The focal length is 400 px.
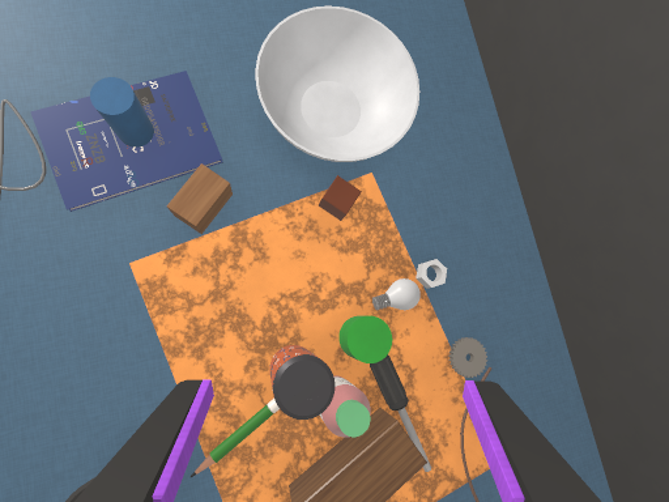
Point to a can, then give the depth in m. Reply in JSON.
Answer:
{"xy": [301, 382], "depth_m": 0.336}

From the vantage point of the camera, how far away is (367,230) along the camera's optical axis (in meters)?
0.509

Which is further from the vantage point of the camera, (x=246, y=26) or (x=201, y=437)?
(x=246, y=26)

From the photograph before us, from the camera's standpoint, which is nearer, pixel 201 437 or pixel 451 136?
pixel 201 437

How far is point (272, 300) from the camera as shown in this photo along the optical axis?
474 millimetres

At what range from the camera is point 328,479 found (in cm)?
39.6

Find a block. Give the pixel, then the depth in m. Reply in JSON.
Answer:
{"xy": [362, 466], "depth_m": 0.400}

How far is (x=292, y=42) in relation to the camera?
48.9cm

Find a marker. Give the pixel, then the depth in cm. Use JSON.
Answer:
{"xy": [238, 435], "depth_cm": 43.2}

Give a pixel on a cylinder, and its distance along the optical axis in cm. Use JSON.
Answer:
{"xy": [366, 339], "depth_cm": 43.8}

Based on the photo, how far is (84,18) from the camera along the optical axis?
487 millimetres

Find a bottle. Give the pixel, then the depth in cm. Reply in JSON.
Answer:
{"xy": [346, 411], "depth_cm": 36.5}

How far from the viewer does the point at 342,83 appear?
0.532 metres

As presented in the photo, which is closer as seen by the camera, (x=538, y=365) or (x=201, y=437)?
(x=201, y=437)

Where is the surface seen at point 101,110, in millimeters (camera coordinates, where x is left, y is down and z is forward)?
(227, -137, 389)

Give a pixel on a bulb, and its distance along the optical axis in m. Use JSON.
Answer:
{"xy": [399, 296], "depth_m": 0.468}

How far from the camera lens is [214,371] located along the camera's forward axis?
0.450 meters

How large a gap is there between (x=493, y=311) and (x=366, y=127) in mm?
293

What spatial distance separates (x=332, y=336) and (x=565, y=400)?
1.049ft

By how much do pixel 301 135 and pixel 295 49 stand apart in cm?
10.7

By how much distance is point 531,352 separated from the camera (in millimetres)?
524

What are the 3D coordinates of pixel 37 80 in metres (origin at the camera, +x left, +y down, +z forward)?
(0.346, -0.199, 0.466)

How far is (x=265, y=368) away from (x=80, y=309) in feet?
0.695
